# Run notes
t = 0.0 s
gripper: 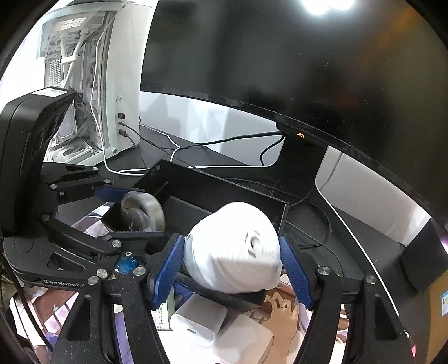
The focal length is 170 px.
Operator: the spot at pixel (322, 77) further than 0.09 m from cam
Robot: Yes.
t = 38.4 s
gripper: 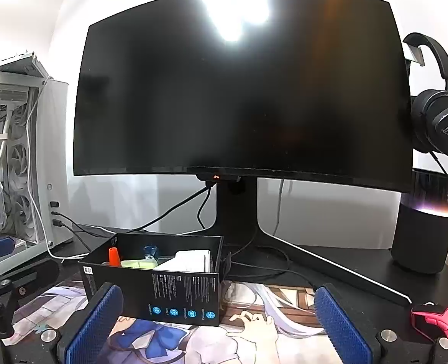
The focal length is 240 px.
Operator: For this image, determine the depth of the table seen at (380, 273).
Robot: 0.342 m.
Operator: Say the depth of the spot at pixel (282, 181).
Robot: 0.614 m.
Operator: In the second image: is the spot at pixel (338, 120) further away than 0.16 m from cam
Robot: Yes.
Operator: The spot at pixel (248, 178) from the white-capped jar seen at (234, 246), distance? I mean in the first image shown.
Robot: 0.284 m.
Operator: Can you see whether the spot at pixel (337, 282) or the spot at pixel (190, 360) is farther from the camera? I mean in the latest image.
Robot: The spot at pixel (337, 282).
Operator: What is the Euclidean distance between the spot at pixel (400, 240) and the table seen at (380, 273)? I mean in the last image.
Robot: 0.089 m.
